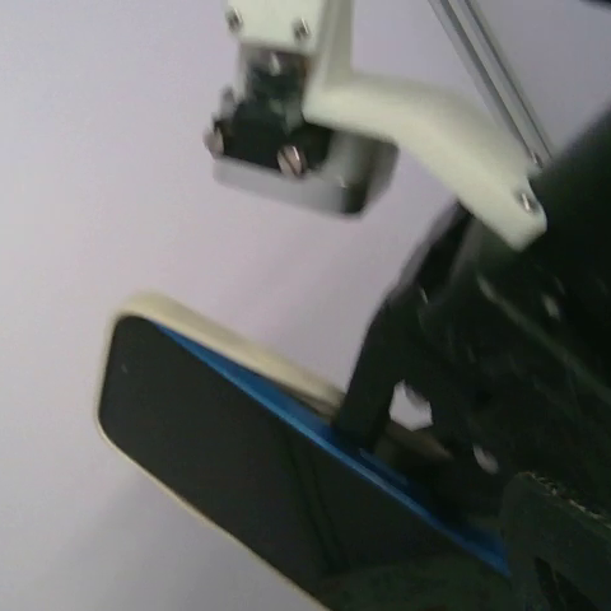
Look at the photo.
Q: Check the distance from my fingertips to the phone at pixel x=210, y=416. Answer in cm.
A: 7.7 cm
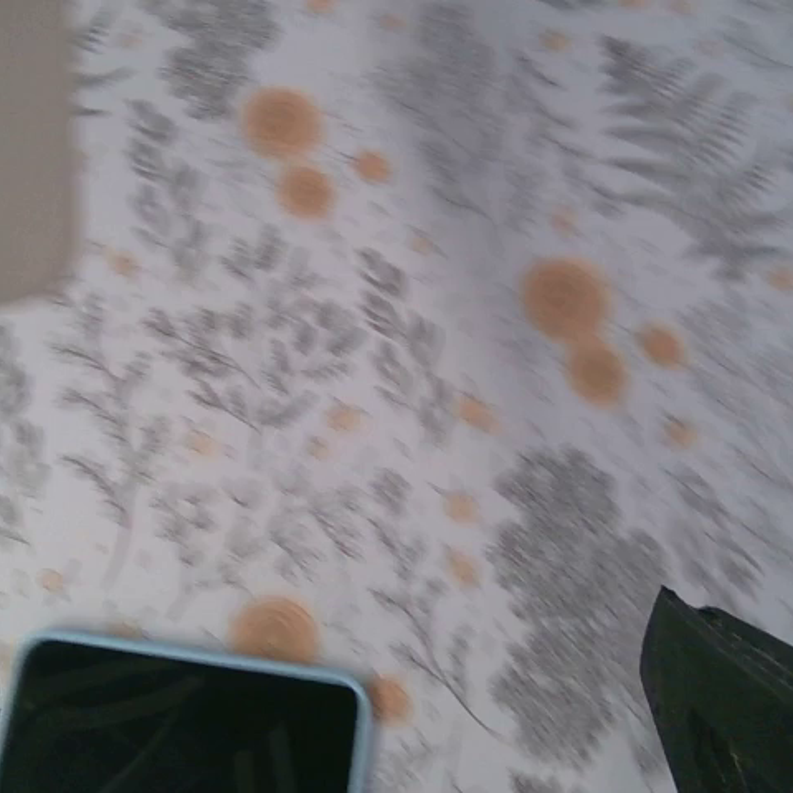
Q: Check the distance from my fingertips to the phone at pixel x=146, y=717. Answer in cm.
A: 23.3 cm
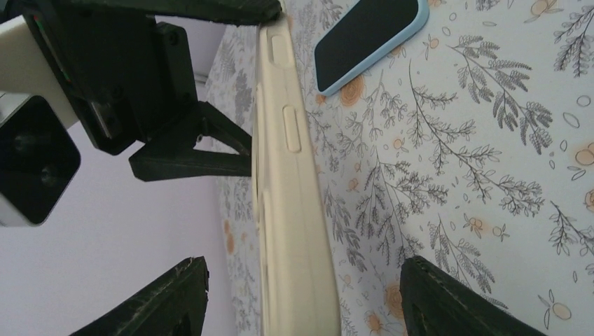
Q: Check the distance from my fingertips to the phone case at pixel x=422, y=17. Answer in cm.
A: 25.3 cm
